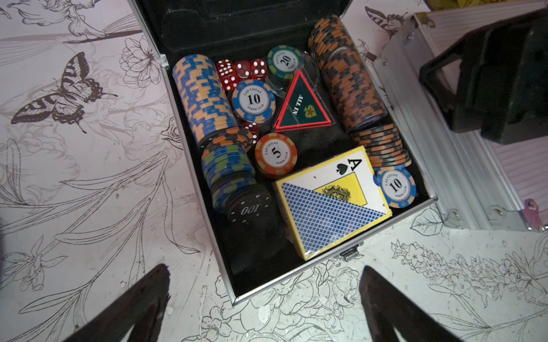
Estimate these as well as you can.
- Side of the case at (219, 29) with respect to the end effector: left or right?
(a) left
(b) right
- (a)
- How far in front of the tool tip does the case at (219, 29) sit along the gripper's axis, ignoring sideways offset?
(a) 68.1 cm
(b) 32.3 cm
(c) 7.3 cm
(d) 15.3 cm
- (d)
- The case at (219, 29): how far above or below the gripper axis, as the wrist camera sees it?
(a) 11.6 cm up
(b) 11.6 cm down
- (a)
